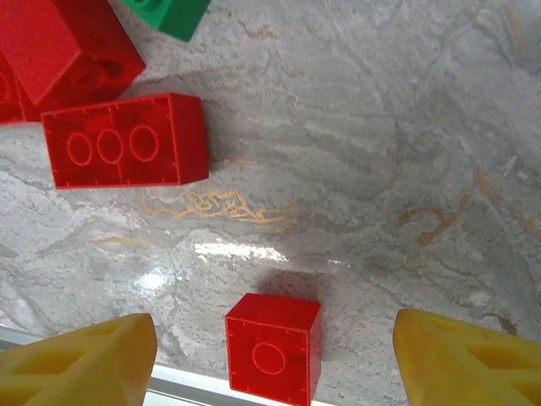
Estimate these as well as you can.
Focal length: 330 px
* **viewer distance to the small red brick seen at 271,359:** 11.8 centimetres
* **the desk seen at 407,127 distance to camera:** 10.8 centimetres
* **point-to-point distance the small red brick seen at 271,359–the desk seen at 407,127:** 9.3 centimetres
